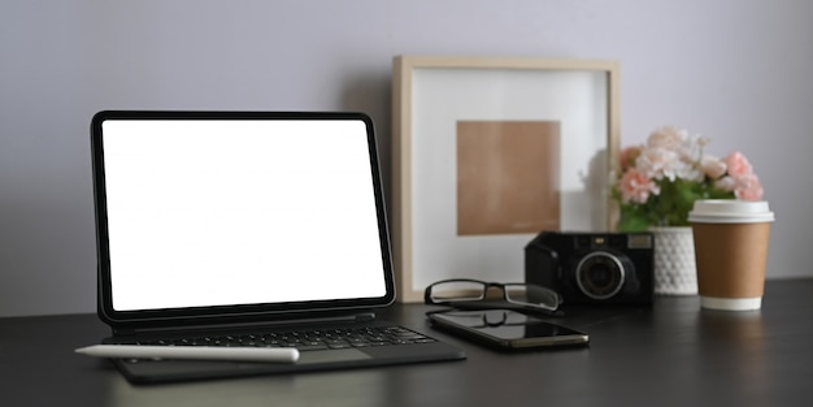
How far away from the viewer does the black smartphone sit?
a. 0.62 meters b. 1.32 meters c. 2.85 meters d. 6.11 meters
Answer: b. 1.32 meters
Can you estimate how long the black smartphone is?
a. 0.40 meters b. 0.13 meters c. 0.23 meters
Answer: b. 0.13 meters
How long do you think the eyeglasses is?
a. 0.81 meters b. 0.13 meters c. 0.24 meters d. 0.44 meters
Answer: b. 0.13 meters
